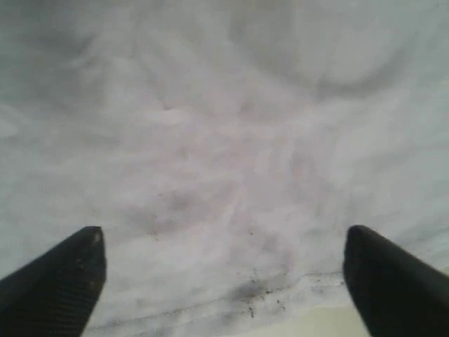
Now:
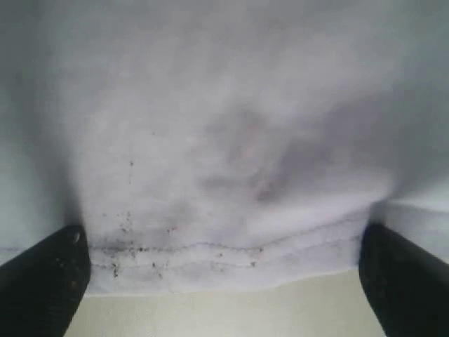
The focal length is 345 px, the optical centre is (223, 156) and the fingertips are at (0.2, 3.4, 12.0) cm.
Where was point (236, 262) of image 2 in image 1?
[330, 283]
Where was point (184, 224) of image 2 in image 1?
[292, 266]
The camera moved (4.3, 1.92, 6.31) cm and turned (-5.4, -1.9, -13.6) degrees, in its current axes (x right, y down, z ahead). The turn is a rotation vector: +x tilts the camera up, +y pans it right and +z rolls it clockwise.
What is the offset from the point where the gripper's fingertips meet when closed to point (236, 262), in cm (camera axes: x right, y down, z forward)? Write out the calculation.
In image 1: (330, 283)
Lens distortion: small
Corrected for the turn = (330, 283) rotated by (5.4, 1.9, 13.6) degrees = (310, 271)
Parallax in x = 310 − 236 = 74 px
Pixels from centre = 310 − 223 = 87 px
Depth = (focal length × move right − pixels from centre × move ahead) ÷ parallax = (345 × 4.3 − 87 × 6.31) ÷ 74 = (1483.5 − 548.97) ÷ 74 = 934.53 ÷ 74 = 12.6 cm
Right of the camera = (x − centre x) × depth ÷ focal length = (236 − 223) × 12.6 ÷ 345 = 0.5 cm
Down from the camera = (y − centre y) × depth ÷ focal length = (262 − 156) × 12.6 ÷ 345 = 3.9 cm
From the fingertips = (right, down, depth) − fingertips = (0.5, 3.9, 12.6) − (0.2, 3.4, 12.0) = (0.3, 0.5, 0.6) cm
Between the fingers? yes
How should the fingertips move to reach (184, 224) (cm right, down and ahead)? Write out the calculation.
In image 1: (292, 266)
Lens distortion: small
Corrected for the turn = (292, 266) rotated by (5.4, 1.9, 13.6) degrees = (278, 246)
Parallax in x = 278 − 184 = 94 px
Pixels from centre = 278 − 223 = 55 px
Depth = (focal length × move right − pixels from centre × move ahead) ÷ parallax = (345 × 4.3 − 55 × 6.31) ÷ 94 = (1483.5 − 347.05) ÷ 94 = 1136.45 ÷ 94 = 12.1 cm
Right of the camera = (x − centre x) × depth ÷ focal length = (184 − 223) × 12.1 ÷ 345 = -1.4 cm
Down from the camera = (y − centre y) × depth ÷ focal length = (224 − 156) × 12.1 ÷ 345 = 2.4 cm
From the fingertips = (right, down, depth) − fingertips = (-1.4, 2.4, 12.1) − (0.2, 3.4, 12.0) = (-1.6, -1.0, 0.1) cm
Between the fingers? yes
